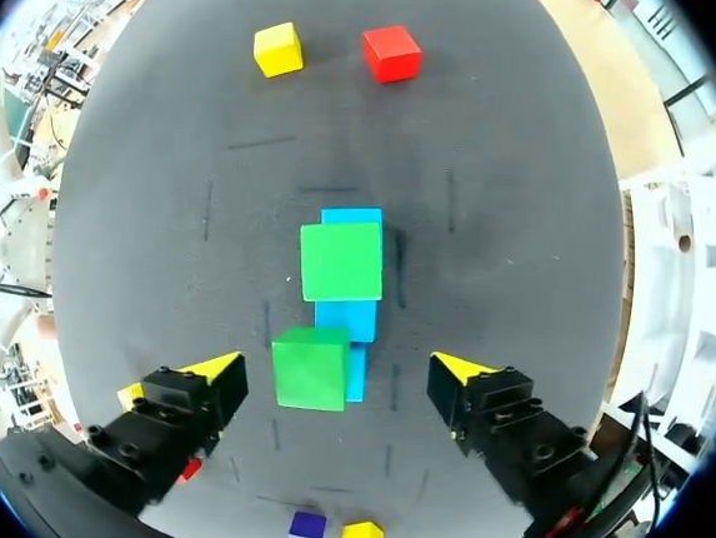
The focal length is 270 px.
Is the breadth of the green cube at pixel [340, 254] smaller than 2 cm? Yes or no?

no

Of the red cube at pixel [392, 54] and the green cube at pixel [340, 254], which lies nearer to the camera?

The green cube sits closer.

